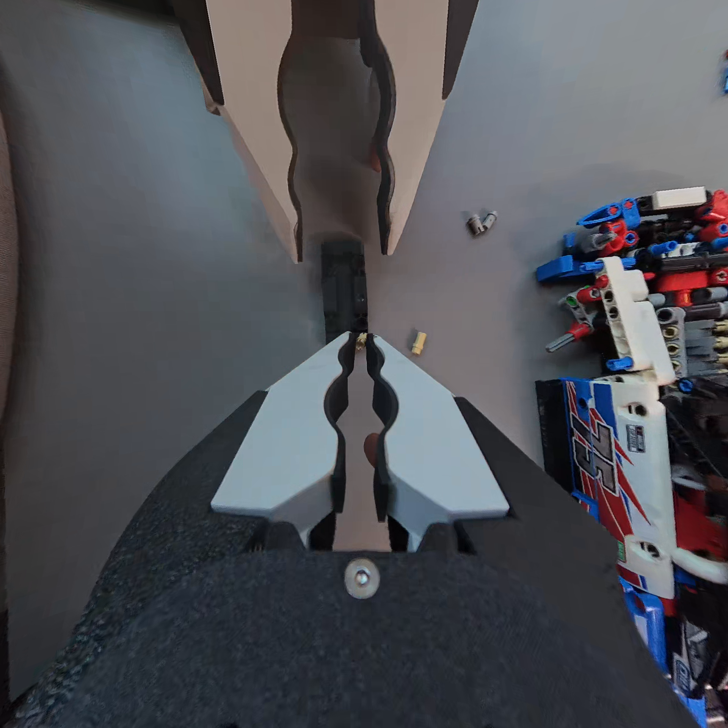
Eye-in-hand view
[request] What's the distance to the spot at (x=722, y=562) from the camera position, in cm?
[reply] about 12 centimetres
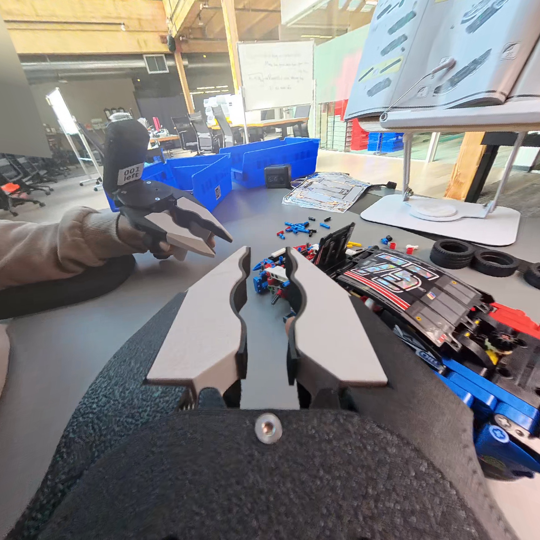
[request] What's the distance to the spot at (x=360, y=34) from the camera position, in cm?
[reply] about 378 centimetres
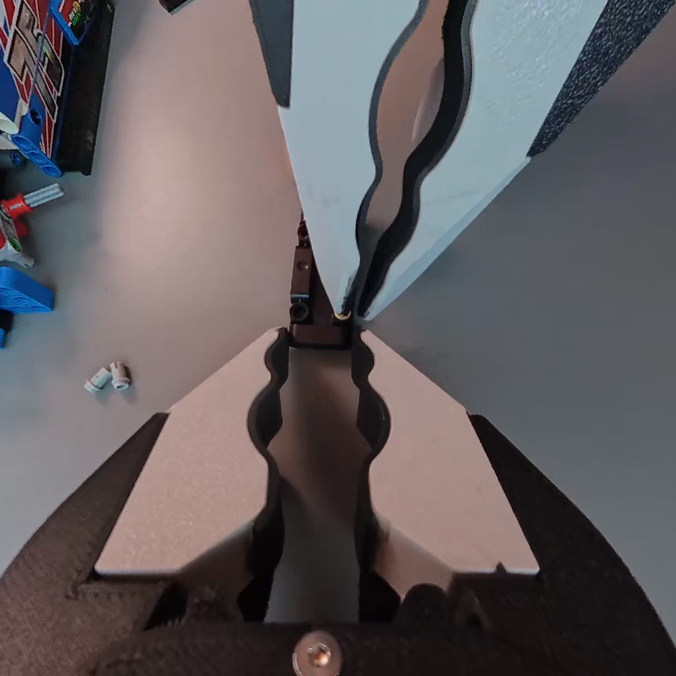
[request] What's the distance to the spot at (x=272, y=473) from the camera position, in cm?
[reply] about 8 centimetres
